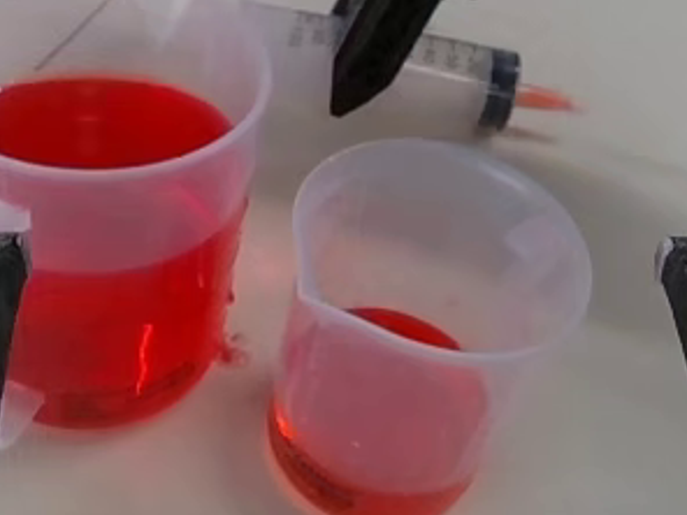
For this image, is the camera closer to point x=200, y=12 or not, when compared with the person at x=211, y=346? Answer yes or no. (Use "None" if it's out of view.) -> None
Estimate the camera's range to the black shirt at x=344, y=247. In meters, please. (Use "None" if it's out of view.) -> None
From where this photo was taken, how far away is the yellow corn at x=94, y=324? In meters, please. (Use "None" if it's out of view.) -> None
